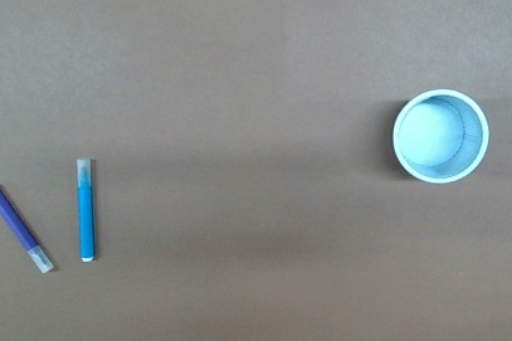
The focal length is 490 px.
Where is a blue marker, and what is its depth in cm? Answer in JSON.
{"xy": [84, 212], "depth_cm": 60.1}
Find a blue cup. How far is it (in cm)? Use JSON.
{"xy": [442, 137], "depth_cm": 55.6}
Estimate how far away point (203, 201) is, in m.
0.60
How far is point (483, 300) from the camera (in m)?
0.59
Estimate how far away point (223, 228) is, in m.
0.60
